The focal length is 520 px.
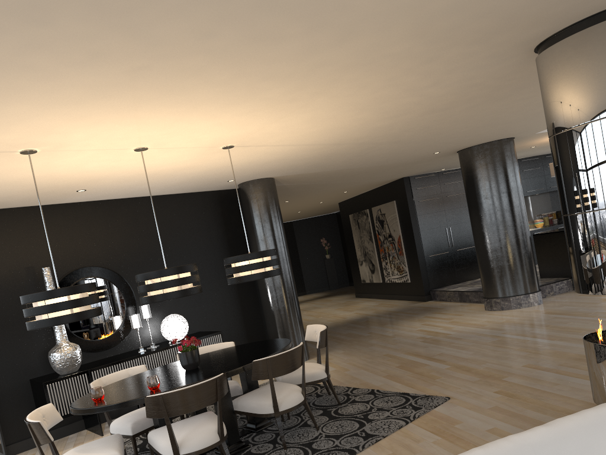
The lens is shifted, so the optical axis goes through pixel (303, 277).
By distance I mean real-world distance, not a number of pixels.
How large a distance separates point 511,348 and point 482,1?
14.3ft

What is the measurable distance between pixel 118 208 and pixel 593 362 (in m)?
5.63

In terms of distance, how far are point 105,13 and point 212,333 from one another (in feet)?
16.7

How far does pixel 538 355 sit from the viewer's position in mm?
5652

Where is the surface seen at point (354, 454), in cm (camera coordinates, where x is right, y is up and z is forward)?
(39, -135, 398)

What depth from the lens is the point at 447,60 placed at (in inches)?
147

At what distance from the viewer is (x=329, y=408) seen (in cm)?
519

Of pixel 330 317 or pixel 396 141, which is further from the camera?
pixel 330 317

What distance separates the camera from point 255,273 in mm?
4894

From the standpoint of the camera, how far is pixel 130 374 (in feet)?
16.7

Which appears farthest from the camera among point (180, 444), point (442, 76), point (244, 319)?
point (244, 319)

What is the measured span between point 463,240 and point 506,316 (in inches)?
150

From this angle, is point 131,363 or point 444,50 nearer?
point 444,50

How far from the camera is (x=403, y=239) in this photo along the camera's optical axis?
11.7 metres

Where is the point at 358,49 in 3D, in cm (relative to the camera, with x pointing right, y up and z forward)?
(34, 138, 317)

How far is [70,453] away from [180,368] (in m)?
1.14

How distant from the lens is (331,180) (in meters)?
9.34

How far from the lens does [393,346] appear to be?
7546 millimetres

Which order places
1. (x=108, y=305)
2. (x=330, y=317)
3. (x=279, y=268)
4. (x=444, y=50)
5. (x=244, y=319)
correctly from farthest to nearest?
(x=330, y=317) > (x=244, y=319) > (x=108, y=305) > (x=279, y=268) > (x=444, y=50)

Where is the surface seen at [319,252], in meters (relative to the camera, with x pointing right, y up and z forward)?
(0.62, 0.93, 19.11)

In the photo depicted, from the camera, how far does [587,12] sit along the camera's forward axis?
3311 mm

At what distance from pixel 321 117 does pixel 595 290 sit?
2615 millimetres

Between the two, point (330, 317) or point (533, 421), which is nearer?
point (533, 421)
